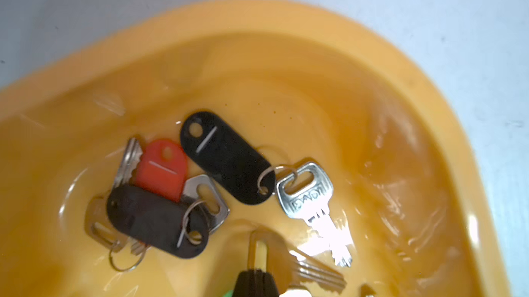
(1) Give your best guess for how wide the red tag near (161, 171) is.
Solution: 0.8 inches
